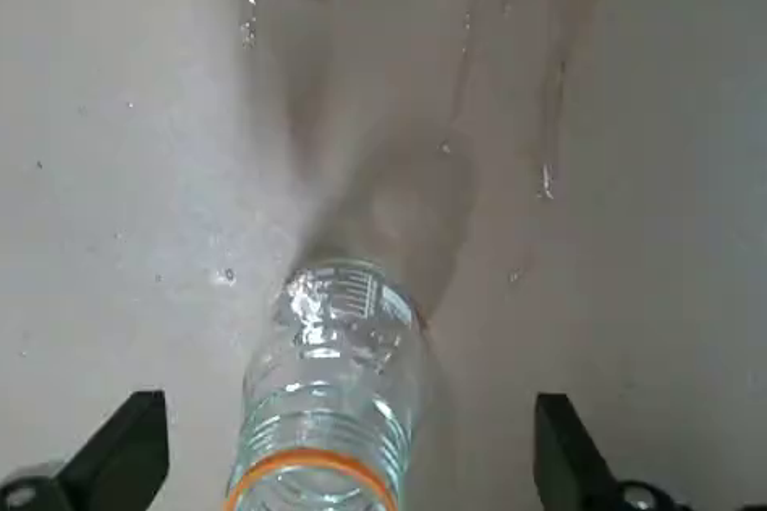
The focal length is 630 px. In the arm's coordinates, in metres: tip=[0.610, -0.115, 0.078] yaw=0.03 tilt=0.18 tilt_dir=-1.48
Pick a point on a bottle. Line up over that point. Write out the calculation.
Bottle: at (329, 450)
Going straight down, the gripper lands at: (366, 276)
Gap right in the picture ≈ -0.006 m
Gap up in the picture ≈ -0.008 m
Picture right, in the arm's axes = (cos(yaw), sin(yaw)) = (cos(0.03), sin(0.03)) = (1.000, 0.030)
Picture up, in the arm's axes = (-sin(yaw), cos(yaw)) = (-0.030, 1.000)
Move = gap right × picture right + gap up × picture up = -0.006 × (1.000, 0.030) + (-0.008) × (-0.030, 1.000) = (-0.006, -0.008) m
New position = tip + move = (0.610, -0.115) + (-0.006, -0.008) = (0.604, -0.123) m
Length of the move = √((-0.006)² + (-0.008)²) = 0.010 m
Already lined up (within 0.02 m)? 0.010 < 0.02, so yes
